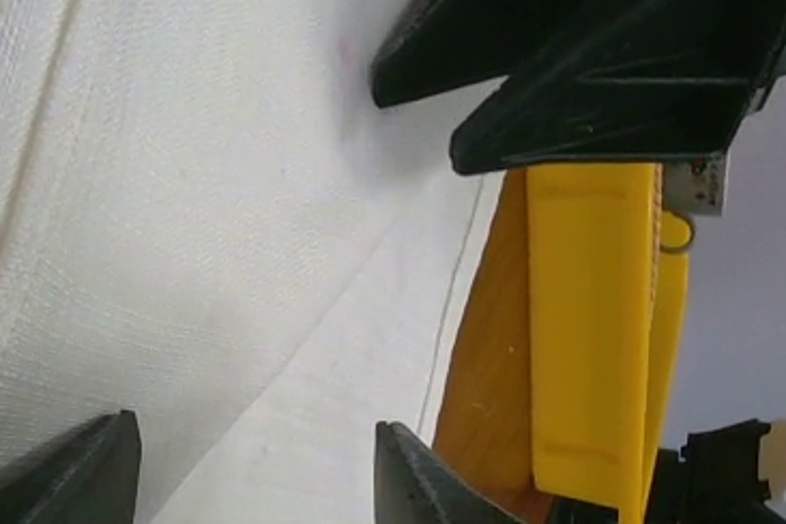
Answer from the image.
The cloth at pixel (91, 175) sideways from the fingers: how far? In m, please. Left by 0.026 m.
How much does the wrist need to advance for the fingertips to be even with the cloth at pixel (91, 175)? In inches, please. 1.1 in.
